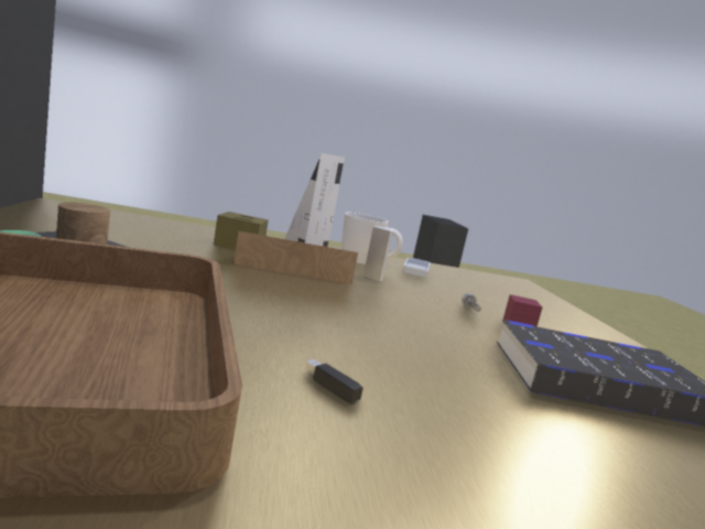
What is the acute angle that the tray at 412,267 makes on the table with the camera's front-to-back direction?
9 degrees.

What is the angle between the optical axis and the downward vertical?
78 degrees.

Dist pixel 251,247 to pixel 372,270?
17.8 cm.

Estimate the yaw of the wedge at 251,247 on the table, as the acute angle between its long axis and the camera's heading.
83 degrees.

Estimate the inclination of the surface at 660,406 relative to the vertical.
0 degrees.

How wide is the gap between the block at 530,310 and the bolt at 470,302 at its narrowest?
3.2 cm.

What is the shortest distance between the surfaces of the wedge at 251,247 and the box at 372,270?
2.0 cm.

